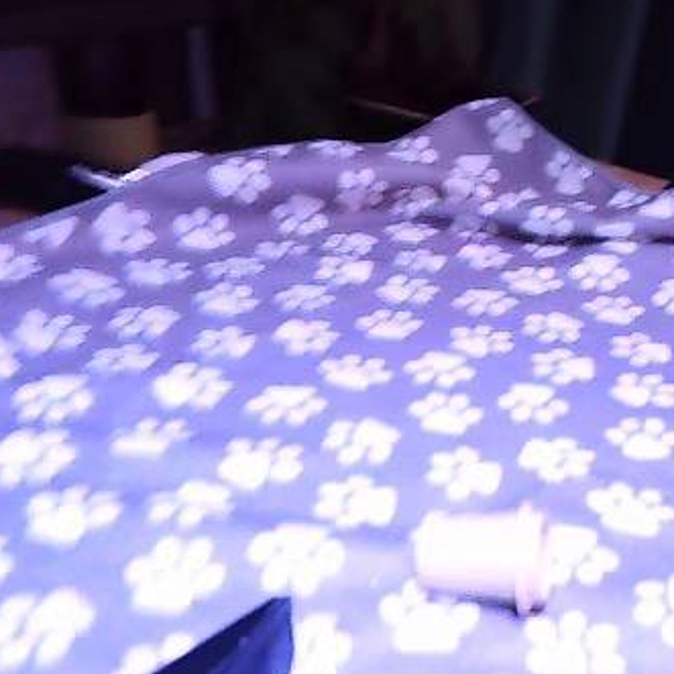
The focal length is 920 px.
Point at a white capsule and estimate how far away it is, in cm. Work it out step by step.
Pixel: (481, 558)
Endpoints: (416, 562), (546, 562)
Size in pixels = 546 - 416 = 130 px
Real size ≈ 4.6 cm
Depth = focal length × real size / size in pixels = 920 × 4.6 / 130 = 32.6 cm
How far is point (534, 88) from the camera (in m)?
0.98
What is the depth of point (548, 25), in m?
0.95
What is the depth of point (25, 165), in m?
0.62
